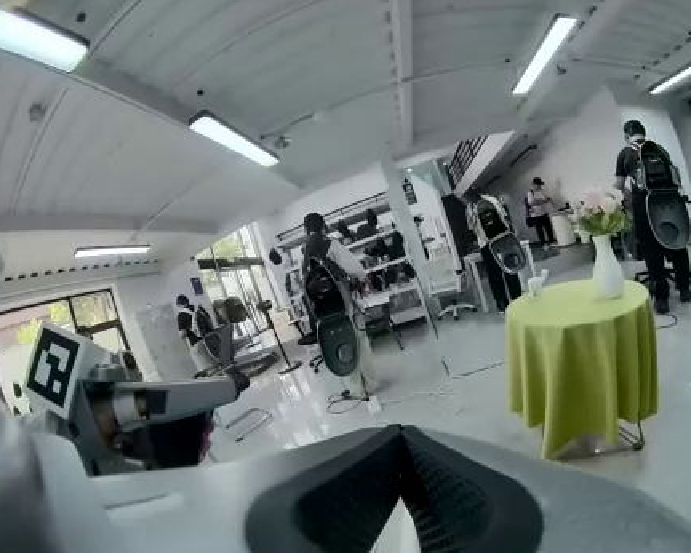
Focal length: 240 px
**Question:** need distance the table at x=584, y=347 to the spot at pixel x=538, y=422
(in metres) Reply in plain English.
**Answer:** Estimated: 0.3 metres.

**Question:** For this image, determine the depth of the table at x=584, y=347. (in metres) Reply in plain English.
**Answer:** Its depth is about 0.4 metres.

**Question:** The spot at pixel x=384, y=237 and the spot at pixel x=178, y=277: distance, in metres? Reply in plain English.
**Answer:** I'd say 4.8 metres.

